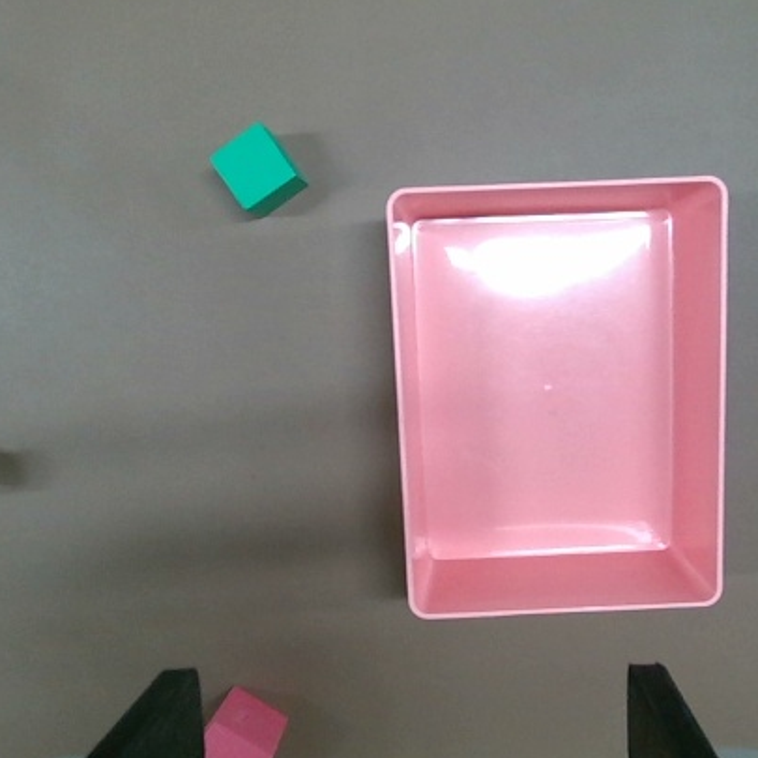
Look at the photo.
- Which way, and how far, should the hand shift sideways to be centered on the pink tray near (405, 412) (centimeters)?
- 3.0 centimeters left to line up with the pink tray near (405, 412).
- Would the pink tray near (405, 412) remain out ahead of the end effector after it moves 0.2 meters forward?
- yes
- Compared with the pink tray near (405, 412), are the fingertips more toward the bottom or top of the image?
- The fingertips are nearer the bottom of the image than the pink tray near (405, 412).
